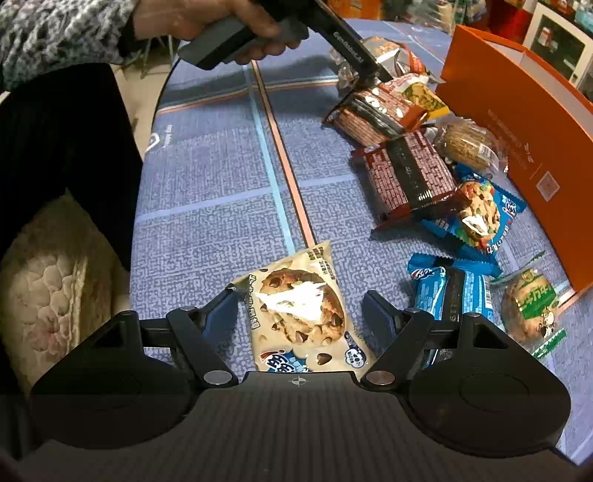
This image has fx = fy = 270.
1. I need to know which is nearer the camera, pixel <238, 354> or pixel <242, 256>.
pixel <238, 354>
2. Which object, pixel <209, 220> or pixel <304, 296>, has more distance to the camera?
pixel <209, 220>
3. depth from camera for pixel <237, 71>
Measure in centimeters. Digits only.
32.1
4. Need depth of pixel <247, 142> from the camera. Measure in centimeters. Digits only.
24.5
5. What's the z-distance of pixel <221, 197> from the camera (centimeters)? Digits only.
21.3
